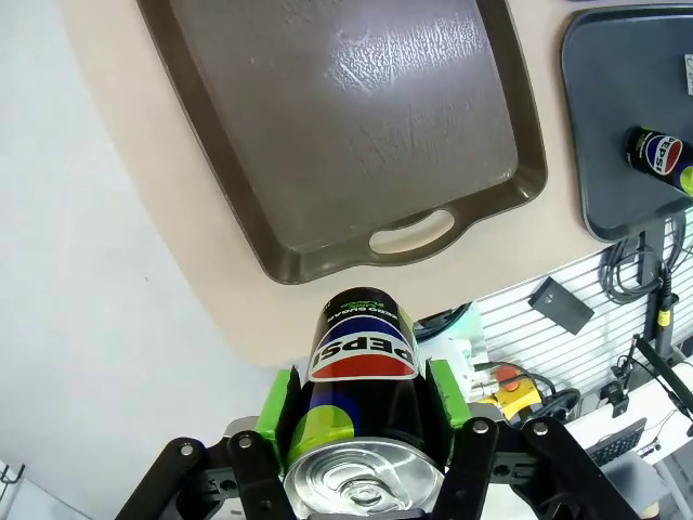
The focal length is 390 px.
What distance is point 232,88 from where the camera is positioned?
11.96 inches

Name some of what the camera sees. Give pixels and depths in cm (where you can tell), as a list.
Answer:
- held Pepsi can [364, 353]
- brown tray [347, 120]: 32.6 cm

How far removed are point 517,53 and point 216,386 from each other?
5.488 feet

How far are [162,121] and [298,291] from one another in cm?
21.8

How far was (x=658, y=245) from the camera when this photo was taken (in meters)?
0.585

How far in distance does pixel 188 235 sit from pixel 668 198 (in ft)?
1.902

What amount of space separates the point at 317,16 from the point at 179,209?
21.9cm

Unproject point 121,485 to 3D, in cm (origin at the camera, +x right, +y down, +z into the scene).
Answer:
(-152.3, 149.4, 205.4)

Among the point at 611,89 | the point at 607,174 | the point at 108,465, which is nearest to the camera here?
the point at 611,89

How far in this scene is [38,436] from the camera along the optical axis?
1.797m

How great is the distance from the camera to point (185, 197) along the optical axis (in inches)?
13.78

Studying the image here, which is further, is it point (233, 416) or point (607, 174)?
point (233, 416)

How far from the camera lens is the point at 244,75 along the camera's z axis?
299mm

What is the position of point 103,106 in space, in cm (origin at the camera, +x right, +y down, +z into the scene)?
(-22.8, -14.9, 29.8)

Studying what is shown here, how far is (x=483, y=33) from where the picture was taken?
11.45 inches

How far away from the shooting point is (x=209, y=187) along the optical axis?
0.348 meters

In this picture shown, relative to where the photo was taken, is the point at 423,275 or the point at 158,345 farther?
the point at 158,345

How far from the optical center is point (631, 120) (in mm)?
333
